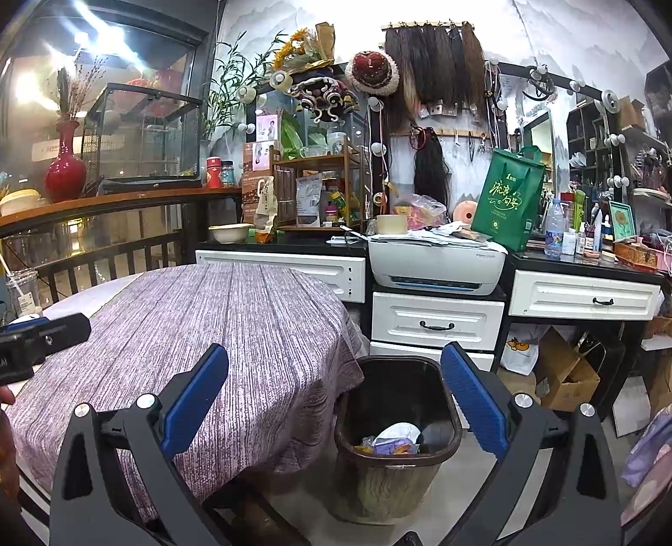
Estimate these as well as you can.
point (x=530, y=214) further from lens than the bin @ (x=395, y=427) Yes.
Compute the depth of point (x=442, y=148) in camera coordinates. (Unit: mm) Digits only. 983
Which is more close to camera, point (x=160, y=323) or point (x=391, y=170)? point (x=160, y=323)
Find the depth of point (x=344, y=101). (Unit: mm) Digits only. 984
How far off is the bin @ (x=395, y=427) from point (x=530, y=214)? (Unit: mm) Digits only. 747
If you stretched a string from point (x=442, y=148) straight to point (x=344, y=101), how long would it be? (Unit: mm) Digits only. 472
